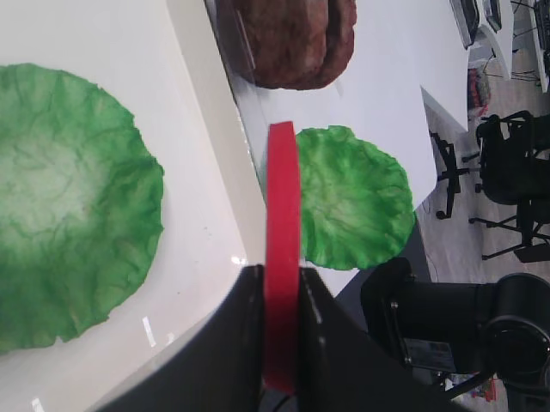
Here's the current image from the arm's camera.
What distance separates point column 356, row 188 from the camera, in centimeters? about 31 cm
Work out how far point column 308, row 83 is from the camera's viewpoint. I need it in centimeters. about 29 cm
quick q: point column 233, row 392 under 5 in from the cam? yes
